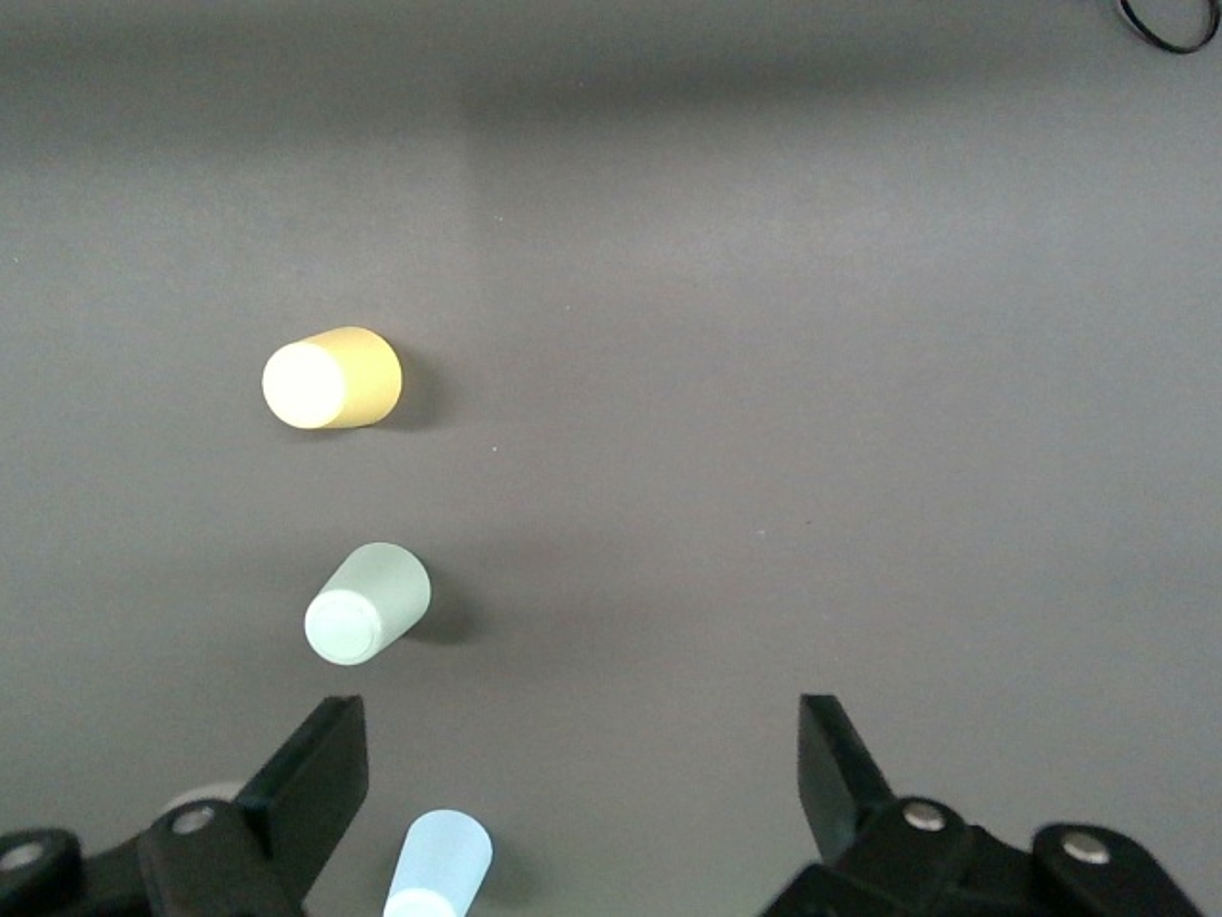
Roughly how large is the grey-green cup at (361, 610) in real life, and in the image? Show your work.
Actual span ≈ 10.6 cm
Endpoints: (318, 654), (415, 557)
Span in the image = √((415 - 318)² + (654 - 557)²) = 137 px
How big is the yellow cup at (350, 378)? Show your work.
Actual span ≈ 10.4 cm
Endpoints: (262, 378), (403, 378)
Span in the image = 403 - 262 = 141 px
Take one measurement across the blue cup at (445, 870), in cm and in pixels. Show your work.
Actual span ≈ 7.0 cm
Endpoints: (400, 857), (482, 882)
Span in the image = √((482 - 400)² + (882 - 857)²) = 86 px
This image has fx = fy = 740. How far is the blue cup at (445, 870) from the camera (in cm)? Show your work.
Distance from the camera = focal length × actual span / span in the image = 740 × 7.0 / 86 = 60.2 cm
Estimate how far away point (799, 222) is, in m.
0.532
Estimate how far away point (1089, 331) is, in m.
0.538
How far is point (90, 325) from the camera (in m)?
0.565
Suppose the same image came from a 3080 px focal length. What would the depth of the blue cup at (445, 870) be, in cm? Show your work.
Distance from the camera = focal length × actual span / span in the image = 3080 × 7.0 / 86 = 250.7 cm
